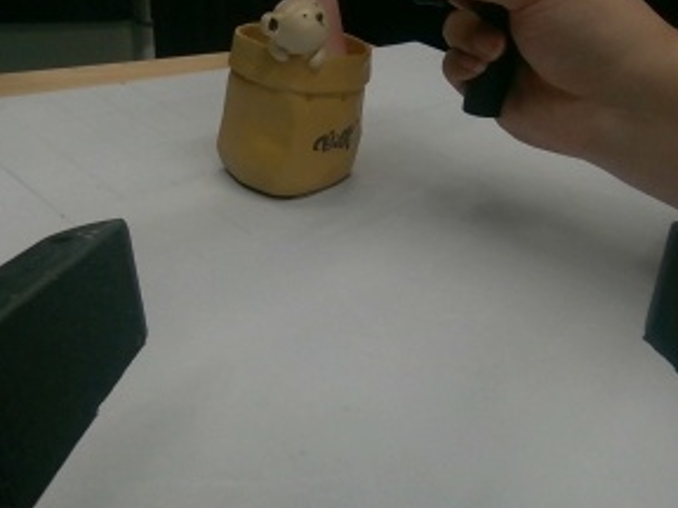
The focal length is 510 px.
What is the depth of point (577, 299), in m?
0.259
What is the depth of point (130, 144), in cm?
31.0
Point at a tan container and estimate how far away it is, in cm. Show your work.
Location: (290, 123)
Edges: (281, 197), (299, 57)
Apparent span = √((299 − 281)² + (197 − 57)²) = 141 px
Real span ≈ 7.3 cm
Depth = focal length × real span / apparent span = 510 × 7.3 / 141 = 26.4 cm
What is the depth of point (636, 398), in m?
0.209
